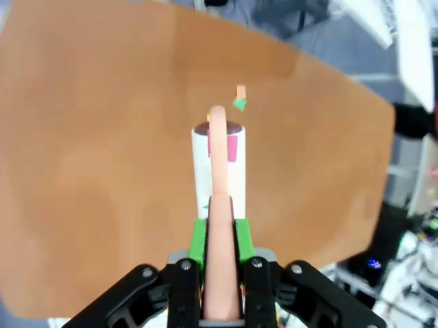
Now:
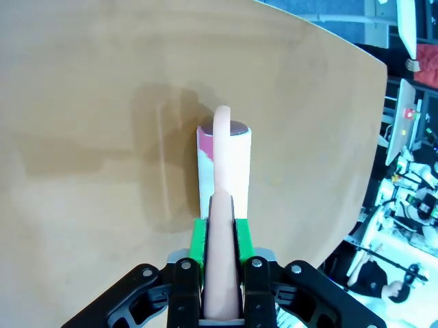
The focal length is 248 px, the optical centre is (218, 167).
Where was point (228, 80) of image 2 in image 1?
[255, 71]
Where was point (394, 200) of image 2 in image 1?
[416, 254]
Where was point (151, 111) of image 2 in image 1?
[219, 71]
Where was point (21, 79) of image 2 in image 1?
[173, 40]
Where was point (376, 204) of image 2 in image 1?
[398, 258]
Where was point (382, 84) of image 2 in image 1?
[388, 121]
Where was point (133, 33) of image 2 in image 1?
[217, 40]
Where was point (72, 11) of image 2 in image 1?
[195, 24]
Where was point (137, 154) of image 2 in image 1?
[210, 87]
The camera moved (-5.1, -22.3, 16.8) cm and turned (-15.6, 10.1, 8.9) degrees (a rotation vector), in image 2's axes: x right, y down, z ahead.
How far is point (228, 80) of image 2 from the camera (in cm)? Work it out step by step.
Same point in image 1: (255, 71)
Lens distortion: too large to triangulate
Depth by eye ≈ 21.7 cm
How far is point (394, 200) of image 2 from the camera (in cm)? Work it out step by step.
Same point in image 1: (416, 254)
Lens distortion: too large to triangulate
Depth by eye ≈ 149.7 cm
